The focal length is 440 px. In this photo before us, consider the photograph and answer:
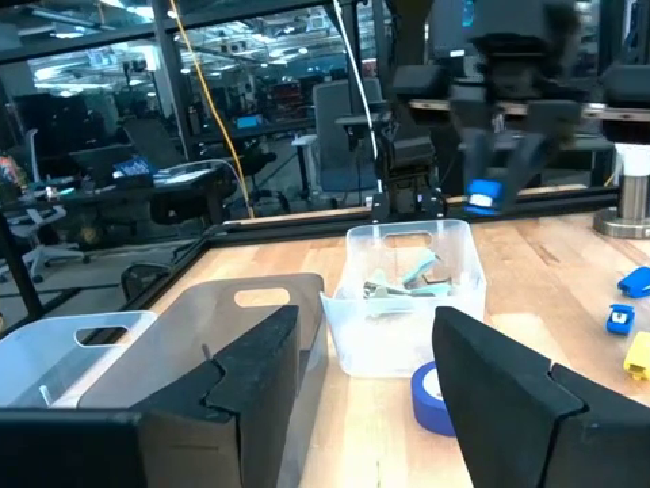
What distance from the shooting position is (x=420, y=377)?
36.3 cm

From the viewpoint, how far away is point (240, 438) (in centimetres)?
6.0

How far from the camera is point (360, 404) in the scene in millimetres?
376

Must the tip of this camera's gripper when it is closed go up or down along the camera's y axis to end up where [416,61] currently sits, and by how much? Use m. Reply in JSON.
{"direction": "up", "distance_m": 0.279}

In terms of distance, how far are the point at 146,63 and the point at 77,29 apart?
592 mm

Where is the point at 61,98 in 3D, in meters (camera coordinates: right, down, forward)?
(-2.167, -1.197, 3.584)

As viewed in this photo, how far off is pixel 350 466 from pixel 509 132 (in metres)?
0.261

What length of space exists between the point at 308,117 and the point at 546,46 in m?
3.349

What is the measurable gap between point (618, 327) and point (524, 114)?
25.3 cm

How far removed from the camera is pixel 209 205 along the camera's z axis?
7.379 ft

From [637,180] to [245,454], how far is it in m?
0.728

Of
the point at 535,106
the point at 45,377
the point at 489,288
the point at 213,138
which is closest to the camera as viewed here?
the point at 535,106

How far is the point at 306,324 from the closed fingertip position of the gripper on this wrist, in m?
0.363

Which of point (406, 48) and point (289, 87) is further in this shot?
point (289, 87)

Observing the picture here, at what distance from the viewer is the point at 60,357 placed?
427 millimetres

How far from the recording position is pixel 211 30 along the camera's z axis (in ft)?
10.960

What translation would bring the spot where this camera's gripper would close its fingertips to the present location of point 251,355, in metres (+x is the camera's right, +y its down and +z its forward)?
(-0.023, 0.000, -0.032)

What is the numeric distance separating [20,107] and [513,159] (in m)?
4.307

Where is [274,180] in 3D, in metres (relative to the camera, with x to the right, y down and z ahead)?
(-0.400, -0.495, 3.462)

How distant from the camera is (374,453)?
1.061 ft

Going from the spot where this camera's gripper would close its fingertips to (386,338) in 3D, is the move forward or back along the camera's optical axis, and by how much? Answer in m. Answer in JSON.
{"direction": "forward", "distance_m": 0.277}

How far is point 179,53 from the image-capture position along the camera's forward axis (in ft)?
10.922

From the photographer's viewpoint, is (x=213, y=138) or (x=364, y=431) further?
(x=213, y=138)

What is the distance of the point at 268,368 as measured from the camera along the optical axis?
75mm

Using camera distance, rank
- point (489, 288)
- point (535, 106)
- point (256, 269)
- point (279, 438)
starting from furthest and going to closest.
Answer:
point (256, 269), point (489, 288), point (535, 106), point (279, 438)

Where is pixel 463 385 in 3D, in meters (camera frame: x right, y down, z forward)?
(0.027, 0.028, 0.086)

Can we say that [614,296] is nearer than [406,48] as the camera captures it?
Yes
